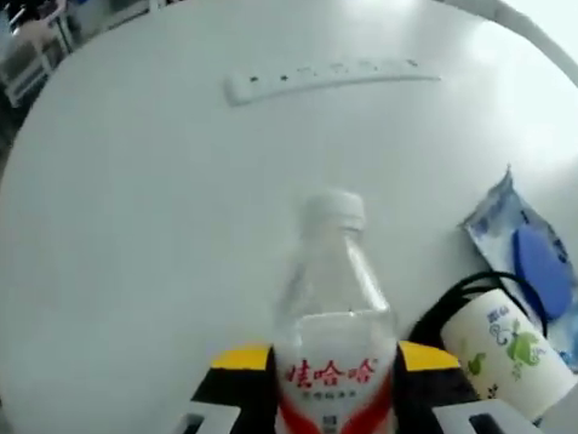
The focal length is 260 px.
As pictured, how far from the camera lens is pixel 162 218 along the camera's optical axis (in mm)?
180

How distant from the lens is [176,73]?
0.273 meters

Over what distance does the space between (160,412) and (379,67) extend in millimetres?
414

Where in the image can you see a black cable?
[469, 290]

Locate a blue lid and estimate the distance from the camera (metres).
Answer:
[537, 272], 0.144 metres

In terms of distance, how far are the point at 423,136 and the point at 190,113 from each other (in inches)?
9.19

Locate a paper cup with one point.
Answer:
[507, 353]

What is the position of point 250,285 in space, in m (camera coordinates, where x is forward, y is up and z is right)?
(0.158, -0.043, -0.025)

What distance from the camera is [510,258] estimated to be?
156mm

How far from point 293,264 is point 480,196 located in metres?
0.185

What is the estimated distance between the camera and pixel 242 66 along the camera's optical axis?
0.890ft

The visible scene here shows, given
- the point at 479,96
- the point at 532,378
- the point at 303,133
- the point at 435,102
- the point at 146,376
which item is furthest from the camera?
the point at 479,96

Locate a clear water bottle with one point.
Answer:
(333, 353)

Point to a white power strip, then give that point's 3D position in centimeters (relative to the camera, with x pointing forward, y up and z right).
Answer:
(328, 76), at (26.2, 16.1, 3.9)

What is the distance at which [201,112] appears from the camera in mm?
232

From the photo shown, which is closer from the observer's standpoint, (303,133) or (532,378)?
(532,378)

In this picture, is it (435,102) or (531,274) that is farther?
(435,102)

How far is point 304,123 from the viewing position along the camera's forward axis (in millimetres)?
223

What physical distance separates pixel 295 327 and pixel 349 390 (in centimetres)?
3.1

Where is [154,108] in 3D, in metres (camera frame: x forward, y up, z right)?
(0.240, 0.120, -0.153)

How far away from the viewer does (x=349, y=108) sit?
0.773ft

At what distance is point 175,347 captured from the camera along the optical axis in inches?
5.46
